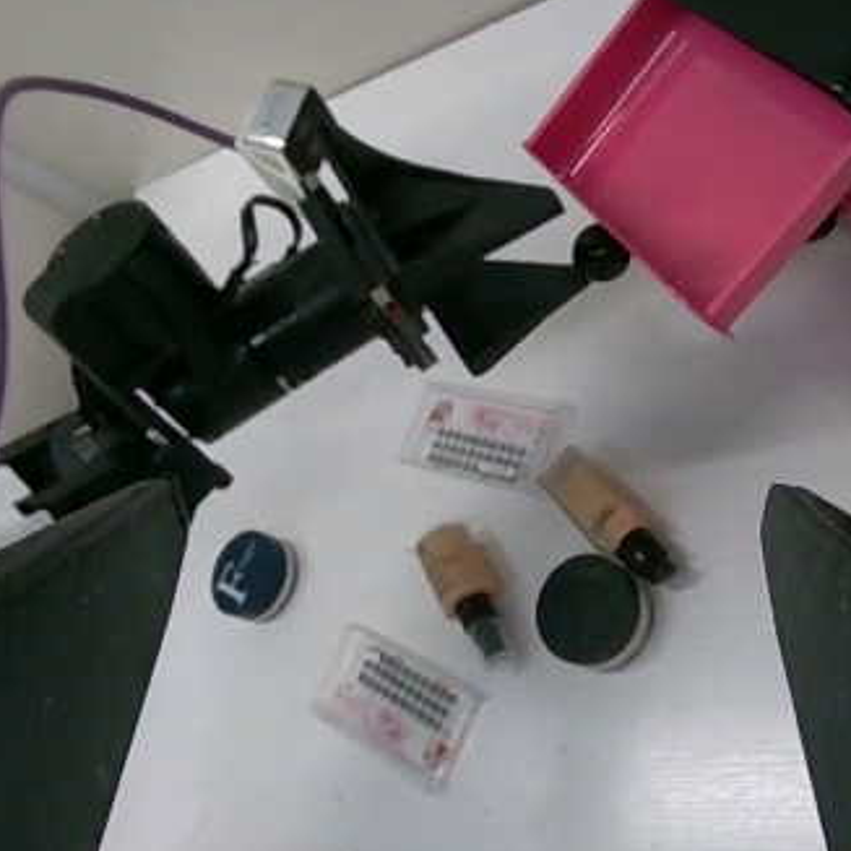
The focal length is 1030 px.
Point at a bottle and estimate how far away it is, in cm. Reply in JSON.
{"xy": [584, 490], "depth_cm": 59.3}
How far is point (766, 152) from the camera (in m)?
0.486
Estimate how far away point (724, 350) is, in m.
0.613
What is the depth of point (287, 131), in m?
0.479
